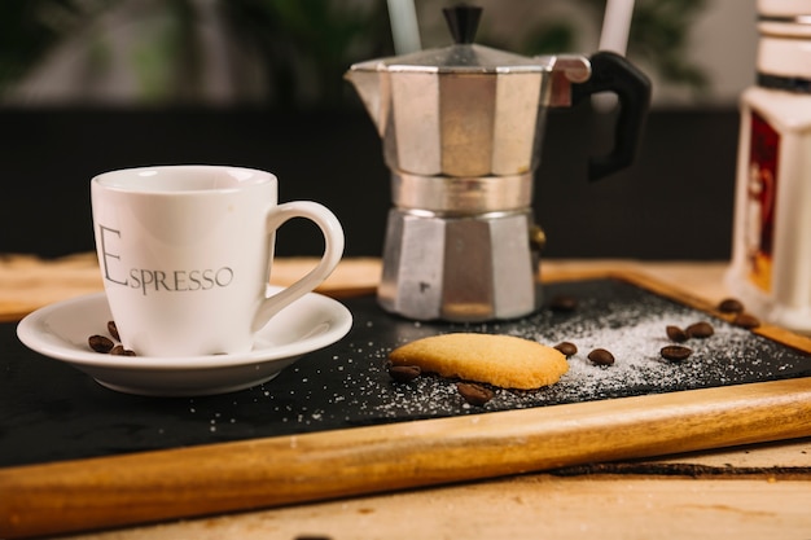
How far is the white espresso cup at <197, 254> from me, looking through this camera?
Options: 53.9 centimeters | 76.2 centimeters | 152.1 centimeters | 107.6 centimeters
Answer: 53.9 centimeters
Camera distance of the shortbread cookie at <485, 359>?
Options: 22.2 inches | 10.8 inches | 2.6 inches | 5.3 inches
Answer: 22.2 inches
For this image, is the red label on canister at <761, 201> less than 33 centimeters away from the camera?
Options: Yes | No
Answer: No
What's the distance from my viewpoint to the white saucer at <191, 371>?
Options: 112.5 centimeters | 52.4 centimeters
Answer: 52.4 centimeters
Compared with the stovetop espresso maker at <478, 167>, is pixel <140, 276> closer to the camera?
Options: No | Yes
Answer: Yes
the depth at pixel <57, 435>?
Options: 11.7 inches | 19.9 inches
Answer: 19.9 inches
